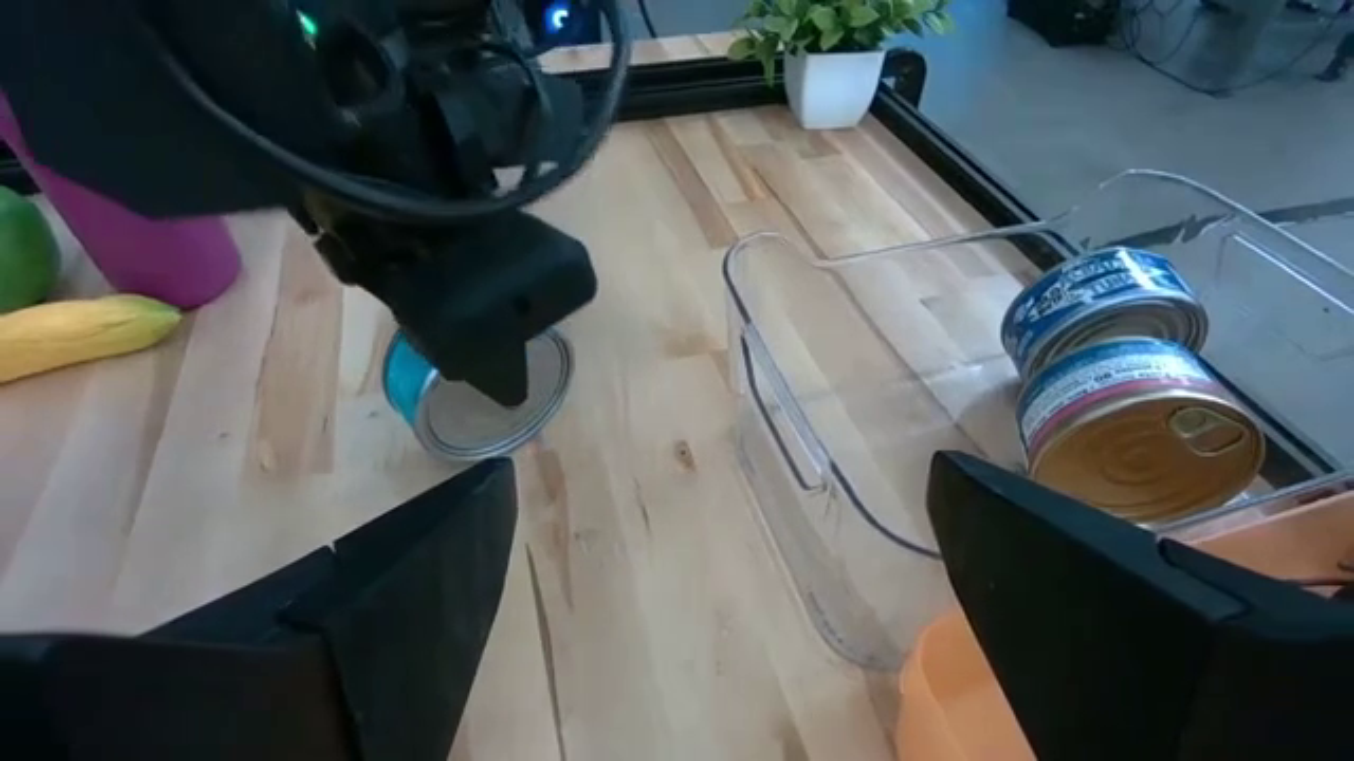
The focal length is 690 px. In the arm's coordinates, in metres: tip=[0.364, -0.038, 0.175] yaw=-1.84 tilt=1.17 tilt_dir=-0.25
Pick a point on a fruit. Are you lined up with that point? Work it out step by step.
Fruit: pixel (58, 335)
Where the gripper would land if lowered vertically: below the image
Error right in the image ≈ -0.353 m
Error up in the image ≈ 0.216 m
Image right, in the arm's axes = (cos(yaw), sin(yaw)) = (cos(-1.84), sin(-1.84)) = (-0.266, -0.964)
Image up, in the arm's axes = (-sin(yaw), cos(yaw)) = (0.964, -0.266)
Move = error right × image right + error up × image up = -0.353 × (-0.266, -0.964) + 0.216 × (0.964, -0.266) = (0.302, 0.283) m
Goal = tip + move = (0.364, -0.038) + (0.302, 0.283) = (0.666, 0.245) m
Distance to move = √(0.302² + 0.283²) = 0.414 m
Lined up (within 0.02 m)? 0.414 ≥ 0.02, so no
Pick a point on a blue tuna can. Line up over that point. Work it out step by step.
Blue tuna can: pixel (1111, 294)
Where the gripper would land if lowered vertically: below the image
Error right in the image ≈ 0.185 m
Error up in the image ≈ 0.187 m
Image right, in the arm's axes = (cos(yaw), sin(yaw)) = (cos(-1.84), sin(-1.84)) = (-0.266, -0.964)
Image up, in the arm's axes = (-sin(yaw), cos(yaw)) = (0.964, -0.266)
Move = error right × image right + error up × image up = 0.185 × (-0.266, -0.964) + 0.187 × (0.964, -0.266) = (0.131, -0.228) m
Goal = tip + move = (0.364, -0.038) + (0.131, -0.228) = (0.495, -0.266) m
Distance to move = √(0.131² + (-0.228)²) = 0.263 m
Lined up already (within 0.02 m)? 0.263 ≥ 0.02, so no
